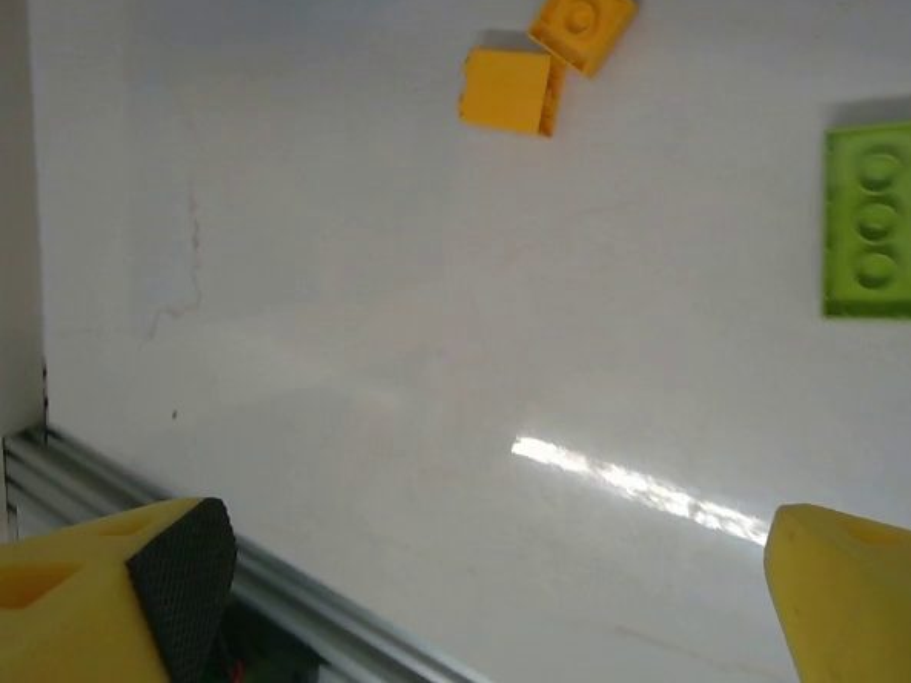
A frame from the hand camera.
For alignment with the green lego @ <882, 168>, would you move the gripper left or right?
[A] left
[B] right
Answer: B
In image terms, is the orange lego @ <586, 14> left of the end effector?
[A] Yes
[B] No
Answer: B
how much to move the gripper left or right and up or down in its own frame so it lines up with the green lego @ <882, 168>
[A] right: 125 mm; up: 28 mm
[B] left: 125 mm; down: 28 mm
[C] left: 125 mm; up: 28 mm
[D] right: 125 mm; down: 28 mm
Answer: A
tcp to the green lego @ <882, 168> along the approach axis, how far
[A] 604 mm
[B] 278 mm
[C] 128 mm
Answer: C
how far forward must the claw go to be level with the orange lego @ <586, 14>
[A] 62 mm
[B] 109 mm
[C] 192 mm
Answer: C
